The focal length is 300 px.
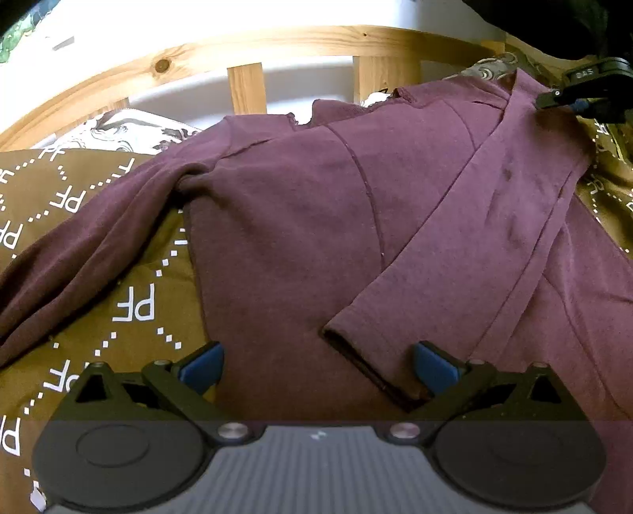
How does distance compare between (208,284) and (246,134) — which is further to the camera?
(246,134)

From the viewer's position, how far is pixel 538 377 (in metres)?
0.073

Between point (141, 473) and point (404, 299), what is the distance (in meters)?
0.148

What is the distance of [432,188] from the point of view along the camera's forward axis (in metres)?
0.202

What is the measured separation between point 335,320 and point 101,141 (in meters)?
0.328

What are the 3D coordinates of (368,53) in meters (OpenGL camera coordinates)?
(0.071, 0.328, -0.341)

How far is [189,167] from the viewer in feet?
0.597

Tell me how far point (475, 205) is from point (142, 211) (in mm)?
241

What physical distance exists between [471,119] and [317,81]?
0.253 metres

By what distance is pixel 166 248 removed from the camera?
186 mm

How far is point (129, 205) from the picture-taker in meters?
0.180

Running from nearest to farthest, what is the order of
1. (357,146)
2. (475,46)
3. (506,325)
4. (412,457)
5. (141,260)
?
(412,457) < (506,325) < (141,260) < (357,146) < (475,46)

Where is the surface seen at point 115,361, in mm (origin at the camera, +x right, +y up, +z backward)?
(-128, -55, -145)

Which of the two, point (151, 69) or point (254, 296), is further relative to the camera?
point (151, 69)

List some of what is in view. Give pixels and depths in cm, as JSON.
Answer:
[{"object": "pale pine headboard", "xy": [245, 83], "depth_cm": 32.2}]

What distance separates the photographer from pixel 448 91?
287 millimetres

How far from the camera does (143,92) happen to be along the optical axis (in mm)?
281

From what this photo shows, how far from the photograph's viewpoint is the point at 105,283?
0.520 ft
